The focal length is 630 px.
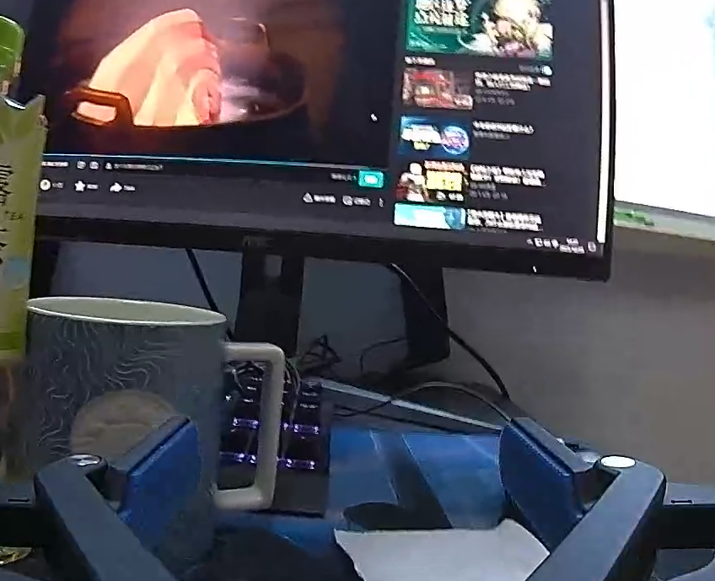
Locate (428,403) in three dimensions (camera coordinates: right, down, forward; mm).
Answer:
(63, 101, 554)

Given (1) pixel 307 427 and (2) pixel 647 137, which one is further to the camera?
(2) pixel 647 137

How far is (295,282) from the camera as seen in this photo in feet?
1.985

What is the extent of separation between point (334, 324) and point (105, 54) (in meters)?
0.353

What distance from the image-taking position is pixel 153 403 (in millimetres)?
203

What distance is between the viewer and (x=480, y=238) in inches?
19.62

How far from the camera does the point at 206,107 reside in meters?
0.511

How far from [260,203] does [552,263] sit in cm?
24.3

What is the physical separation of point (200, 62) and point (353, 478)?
0.369 metres

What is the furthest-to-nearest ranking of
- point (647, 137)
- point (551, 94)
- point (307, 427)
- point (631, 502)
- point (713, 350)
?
point (647, 137) → point (713, 350) → point (551, 94) → point (307, 427) → point (631, 502)

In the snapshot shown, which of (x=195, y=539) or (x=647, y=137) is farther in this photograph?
(x=647, y=137)

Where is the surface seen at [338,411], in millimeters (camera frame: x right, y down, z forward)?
(-15, 98, 501)

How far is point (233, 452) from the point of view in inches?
11.71

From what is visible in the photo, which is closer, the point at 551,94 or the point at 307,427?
the point at 307,427

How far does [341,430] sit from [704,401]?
54.8cm

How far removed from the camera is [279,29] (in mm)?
505

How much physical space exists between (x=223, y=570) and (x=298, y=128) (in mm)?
378

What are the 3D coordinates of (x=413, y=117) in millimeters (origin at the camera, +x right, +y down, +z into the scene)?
(46, -141, 500)

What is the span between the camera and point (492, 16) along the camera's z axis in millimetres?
487

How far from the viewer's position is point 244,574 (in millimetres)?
216

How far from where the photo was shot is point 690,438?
28.63 inches

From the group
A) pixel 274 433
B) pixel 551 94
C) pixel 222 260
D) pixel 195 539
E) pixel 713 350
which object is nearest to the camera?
pixel 195 539

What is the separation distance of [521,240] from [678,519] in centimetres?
42.3
